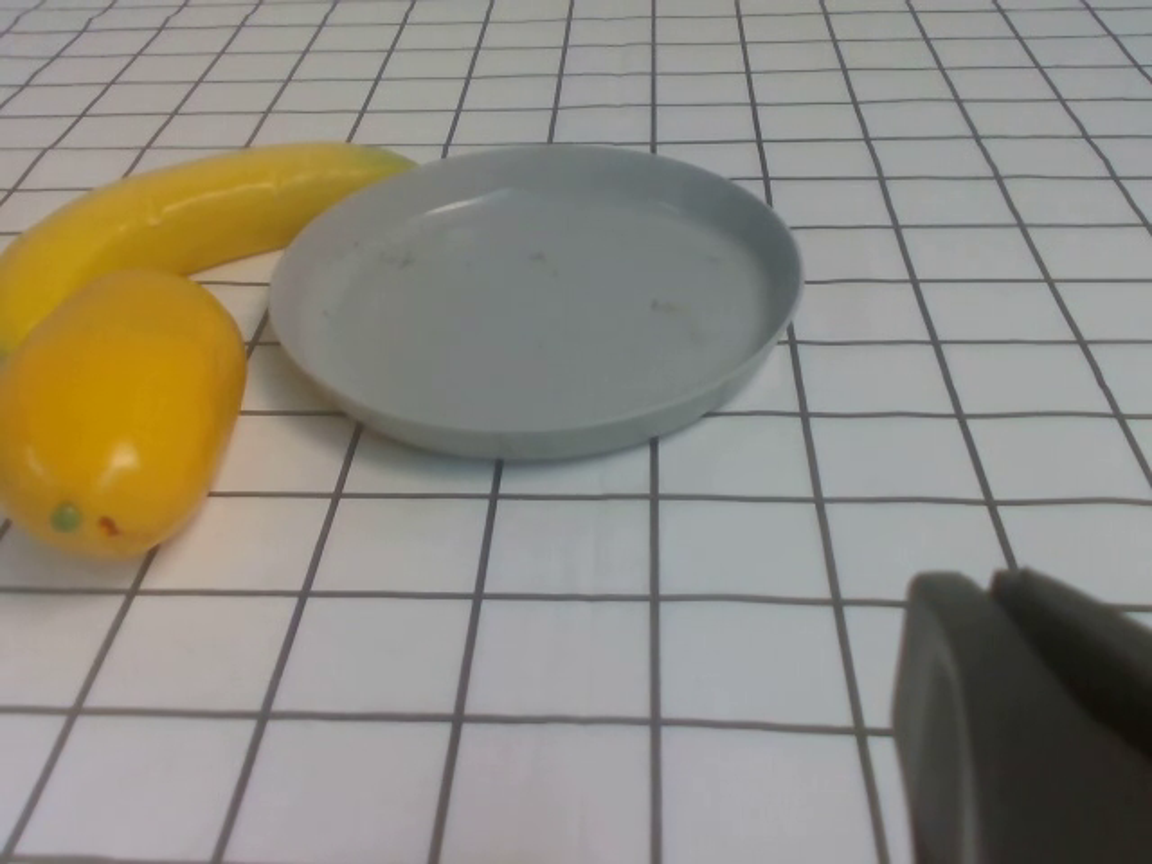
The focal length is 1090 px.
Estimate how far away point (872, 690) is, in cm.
27.5
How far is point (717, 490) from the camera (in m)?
0.33
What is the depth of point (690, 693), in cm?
27.7
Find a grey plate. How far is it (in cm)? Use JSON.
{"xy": [542, 290], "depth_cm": 41.7}
